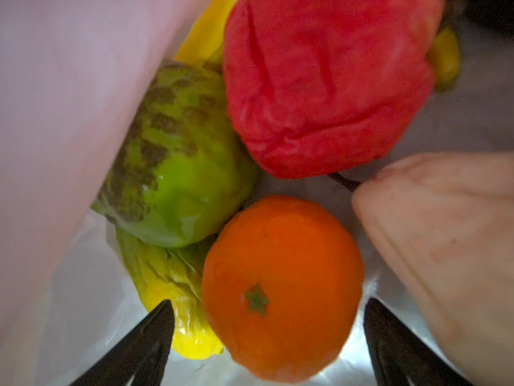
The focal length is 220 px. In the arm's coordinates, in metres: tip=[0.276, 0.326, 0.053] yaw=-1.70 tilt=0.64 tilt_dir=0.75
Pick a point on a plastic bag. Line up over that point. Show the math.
Plastic bag: pixel (509, 107)
Where the gripper would land: (264, 311)
Offset right in the picture ≈ 0.084 m
Offset up in the picture ≈ 0.080 m
Picture right, in the arm's axes = (cos(yaw), sin(yaw)) = (cos(-1.70), sin(-1.70)) = (-0.129, -0.992)
Picture up, in the arm's axes = (-sin(yaw), cos(yaw)) = (0.992, -0.129)
Move = offset right × picture right + offset up × picture up = 0.084 × (-0.129, -0.992) + 0.080 × (0.992, -0.129) = (0.069, -0.094) m
New position = tip + move = (0.276, 0.326) + (0.069, -0.094) = (0.345, 0.232) m
Distance to move = √(0.069² + (-0.094)²) = 0.117 m
Already lined up (within 0.02 m)? 0.117 ≥ 0.02, so no
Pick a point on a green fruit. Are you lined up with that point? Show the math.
Green fruit: pixel (181, 179)
Where the gripper would land: (264, 311)
Offset right in the picture ≈ -0.021 m
Offset up in the picture ≈ 0.055 m
Picture right, in the arm's axes = (cos(yaw), sin(yaw)) = (cos(-1.70), sin(-1.70)) = (-0.129, -0.992)
Picture up, in the arm's axes = (-sin(yaw), cos(yaw)) = (0.992, -0.129)
Move = offset right × picture right + offset up × picture up = -0.021 × (-0.129, -0.992) + 0.055 × (0.992, -0.129) = (0.057, 0.014) m
New position = tip + move = (0.276, 0.326) + (0.057, 0.014) = (0.333, 0.340) m
Distance to move = √(0.057² + 0.014²) = 0.059 m
Lined up (within 0.02 m)? 0.059 ≥ 0.02, so no
